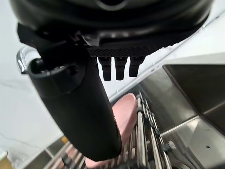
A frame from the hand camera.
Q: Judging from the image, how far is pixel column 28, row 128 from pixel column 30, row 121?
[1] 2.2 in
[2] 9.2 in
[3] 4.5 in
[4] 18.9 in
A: 1
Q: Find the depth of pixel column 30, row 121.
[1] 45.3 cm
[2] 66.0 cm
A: 2
